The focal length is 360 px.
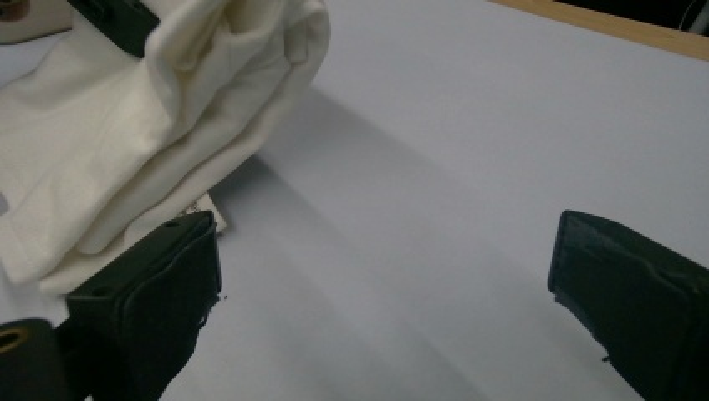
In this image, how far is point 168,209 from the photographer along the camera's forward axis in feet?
0.53

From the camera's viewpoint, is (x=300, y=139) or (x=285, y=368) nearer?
(x=285, y=368)

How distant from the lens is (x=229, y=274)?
5.96 inches

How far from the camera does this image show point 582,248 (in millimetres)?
79

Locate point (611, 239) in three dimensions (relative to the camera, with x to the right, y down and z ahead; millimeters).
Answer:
(52, 8, 72)

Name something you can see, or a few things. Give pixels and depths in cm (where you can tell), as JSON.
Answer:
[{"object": "pale table sheet", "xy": [469, 149], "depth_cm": 19.6}, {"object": "white cloth", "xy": [109, 159]}]

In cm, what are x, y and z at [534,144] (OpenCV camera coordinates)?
(9.7, -3.0, 19.5)

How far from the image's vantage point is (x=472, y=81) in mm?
247

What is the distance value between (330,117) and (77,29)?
0.445ft

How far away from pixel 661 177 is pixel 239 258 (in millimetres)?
204

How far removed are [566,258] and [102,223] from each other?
0.17 meters

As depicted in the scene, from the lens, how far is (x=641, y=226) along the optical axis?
15.4 centimetres

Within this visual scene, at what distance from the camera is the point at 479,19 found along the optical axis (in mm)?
327

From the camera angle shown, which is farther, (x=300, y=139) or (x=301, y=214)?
(x=300, y=139)

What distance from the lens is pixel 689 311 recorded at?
58 millimetres

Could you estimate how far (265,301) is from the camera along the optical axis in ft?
0.47

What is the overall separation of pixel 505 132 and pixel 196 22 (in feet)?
0.53

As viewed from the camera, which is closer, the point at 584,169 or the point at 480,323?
the point at 480,323
